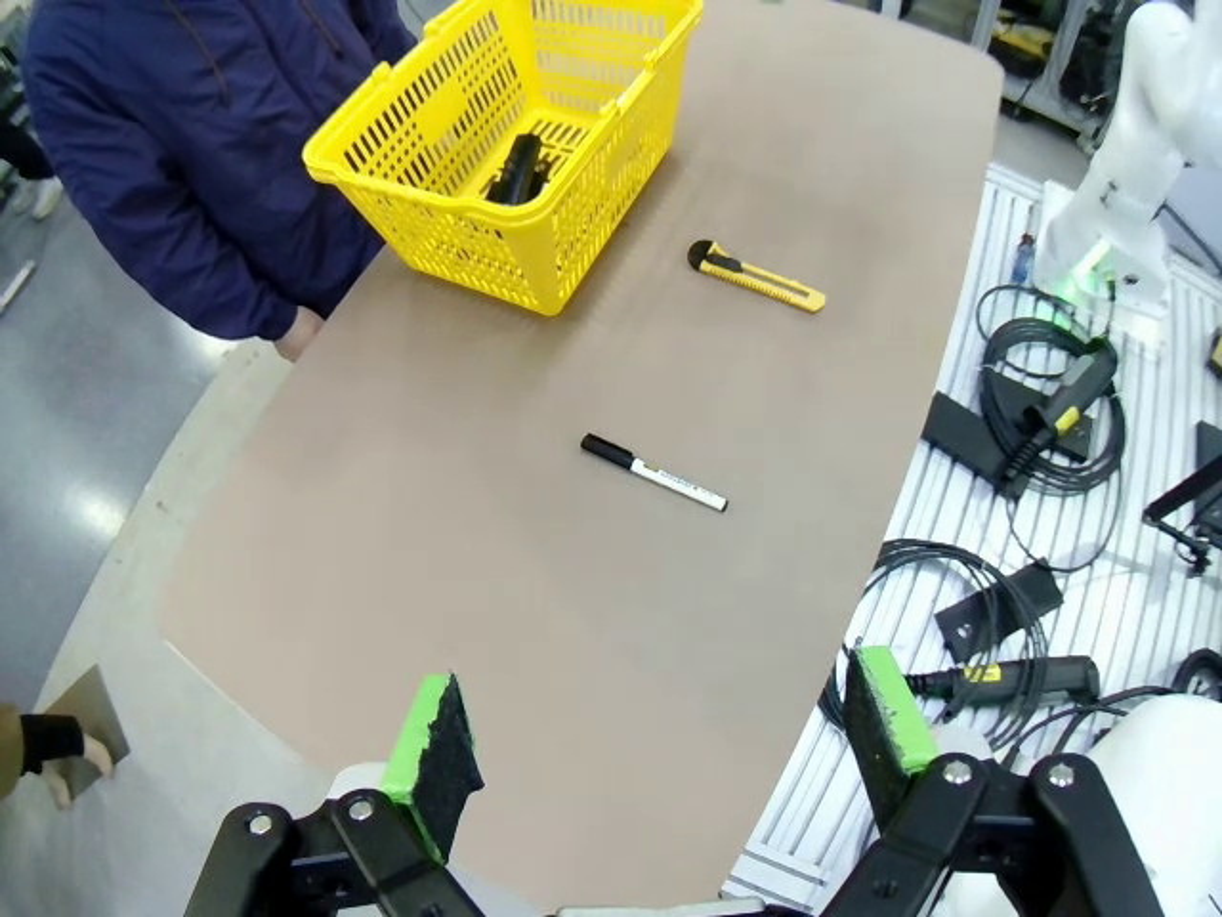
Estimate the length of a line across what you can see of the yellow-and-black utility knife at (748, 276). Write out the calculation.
Actual span ≈ 14.5 cm
Opposite edges: (689, 248), (820, 311)
Span in the image = √((820 - 689)² + (311 - 248)²) = 145 px
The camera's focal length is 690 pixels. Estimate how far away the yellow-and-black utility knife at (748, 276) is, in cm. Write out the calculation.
Distance from the camera = focal length · actual span / span in the image = 690 · 14.5 / 145 = 69.0 cm
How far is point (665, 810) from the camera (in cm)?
48.7
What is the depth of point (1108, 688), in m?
0.598
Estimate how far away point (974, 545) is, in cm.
68.7
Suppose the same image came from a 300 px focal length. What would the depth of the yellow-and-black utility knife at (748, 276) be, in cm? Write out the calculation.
Distance from the camera = focal length · actual span / span in the image = 300 · 14.5 / 145 = 30.0 cm
